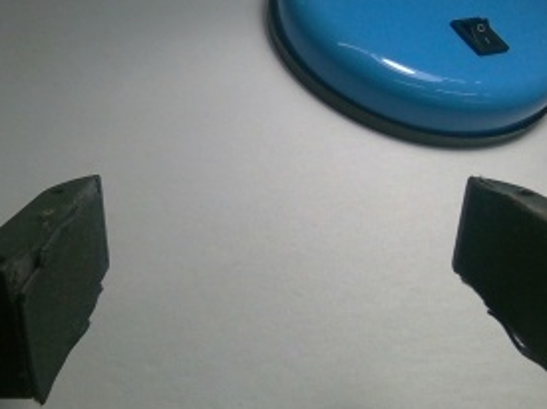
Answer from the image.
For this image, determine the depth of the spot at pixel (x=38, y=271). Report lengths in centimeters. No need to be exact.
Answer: Approx. 6 centimeters.
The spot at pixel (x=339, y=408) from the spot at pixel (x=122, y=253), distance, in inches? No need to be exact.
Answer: Approx. 3 inches.
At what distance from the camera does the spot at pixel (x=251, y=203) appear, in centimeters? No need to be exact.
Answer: Approx. 15 centimeters.
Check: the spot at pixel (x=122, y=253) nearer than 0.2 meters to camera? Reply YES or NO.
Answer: YES.
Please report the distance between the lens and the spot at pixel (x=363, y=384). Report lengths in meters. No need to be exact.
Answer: Approx. 0.13 meters.
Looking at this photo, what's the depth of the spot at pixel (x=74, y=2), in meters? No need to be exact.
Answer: Approx. 0.19 meters.
